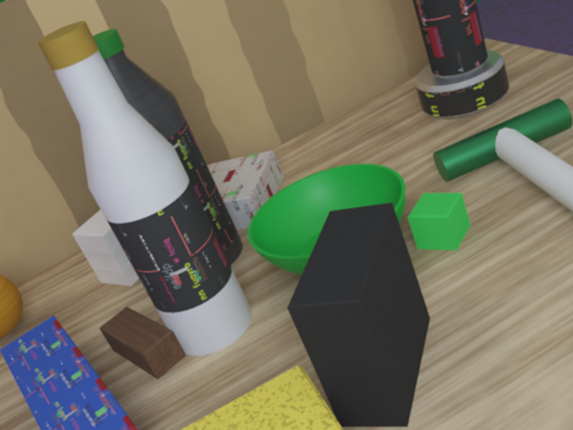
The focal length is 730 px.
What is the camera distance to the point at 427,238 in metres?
0.51

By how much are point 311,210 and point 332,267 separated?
0.21 meters

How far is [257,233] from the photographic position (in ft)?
1.83

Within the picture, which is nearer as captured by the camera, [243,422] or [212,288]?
[243,422]

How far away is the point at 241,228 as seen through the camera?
25.33 inches

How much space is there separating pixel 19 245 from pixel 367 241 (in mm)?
463

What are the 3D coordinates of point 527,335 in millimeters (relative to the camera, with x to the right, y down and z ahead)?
(138, 69, 417)

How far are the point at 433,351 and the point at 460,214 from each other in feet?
0.39

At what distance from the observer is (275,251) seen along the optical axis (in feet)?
1.83

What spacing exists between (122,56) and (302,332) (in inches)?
10.56

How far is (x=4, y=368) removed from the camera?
587 mm

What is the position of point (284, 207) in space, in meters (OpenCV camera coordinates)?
(-0.002, -0.006, 0.588)

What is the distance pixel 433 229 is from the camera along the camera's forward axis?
506mm

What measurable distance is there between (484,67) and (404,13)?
176 millimetres

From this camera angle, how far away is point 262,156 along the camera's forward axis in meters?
0.69

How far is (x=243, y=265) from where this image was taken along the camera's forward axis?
59.2 centimetres

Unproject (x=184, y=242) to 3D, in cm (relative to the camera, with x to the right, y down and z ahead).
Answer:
(-6.6, 1.8, 46.9)

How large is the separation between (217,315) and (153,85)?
17.8cm

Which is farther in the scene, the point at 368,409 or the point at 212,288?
the point at 212,288

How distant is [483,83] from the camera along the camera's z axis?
65.8 centimetres
